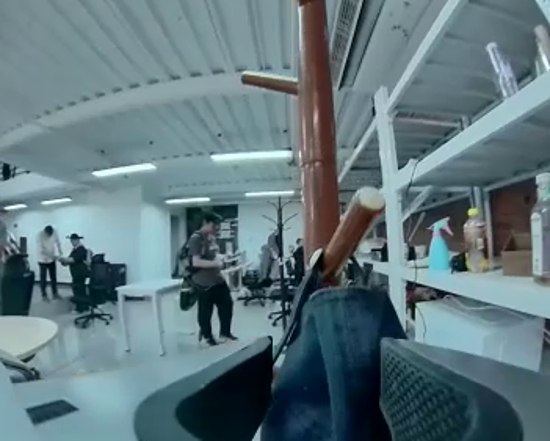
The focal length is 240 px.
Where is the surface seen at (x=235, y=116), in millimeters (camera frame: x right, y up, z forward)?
(-550, 1369, 3063)

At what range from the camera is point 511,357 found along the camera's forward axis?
16.99 inches

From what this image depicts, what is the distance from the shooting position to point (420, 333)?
0.82 metres

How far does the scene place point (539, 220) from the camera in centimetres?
30.7

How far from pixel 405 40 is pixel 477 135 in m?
1.37

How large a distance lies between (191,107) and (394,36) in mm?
2373

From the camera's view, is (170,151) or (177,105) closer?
(177,105)

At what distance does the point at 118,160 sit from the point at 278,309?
13.262 feet

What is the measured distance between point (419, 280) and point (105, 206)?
665.0 cm

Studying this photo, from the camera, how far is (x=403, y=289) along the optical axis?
3.220 ft

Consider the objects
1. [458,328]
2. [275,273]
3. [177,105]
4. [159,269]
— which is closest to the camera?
[458,328]

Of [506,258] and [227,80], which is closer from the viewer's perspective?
[506,258]

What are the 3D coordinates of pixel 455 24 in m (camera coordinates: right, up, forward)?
(0.536, 0.643, 0.487)

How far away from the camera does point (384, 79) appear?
171.4cm

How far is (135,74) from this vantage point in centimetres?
207.7

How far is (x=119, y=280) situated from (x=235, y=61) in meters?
5.16

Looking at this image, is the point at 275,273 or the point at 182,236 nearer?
the point at 275,273

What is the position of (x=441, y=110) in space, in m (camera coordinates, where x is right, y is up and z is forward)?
(0.880, 0.618, 1.024)

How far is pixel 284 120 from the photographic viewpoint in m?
3.15

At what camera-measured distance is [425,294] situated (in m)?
1.33

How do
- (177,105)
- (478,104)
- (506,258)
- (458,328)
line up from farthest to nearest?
1. (177,105)
2. (478,104)
3. (458,328)
4. (506,258)

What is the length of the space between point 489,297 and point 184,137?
13.091 feet

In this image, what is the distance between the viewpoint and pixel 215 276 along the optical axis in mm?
2584
